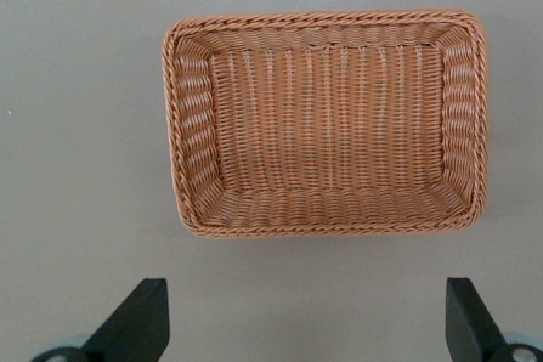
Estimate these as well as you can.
How deep is the brown basket at column 318, row 123 relative to the fingertips, in the gripper's pointing direction in cm? Roughly is fine.
40
Is the gripper lined up with the brown basket at column 318, row 123 to within 4 cm? True or false?
true
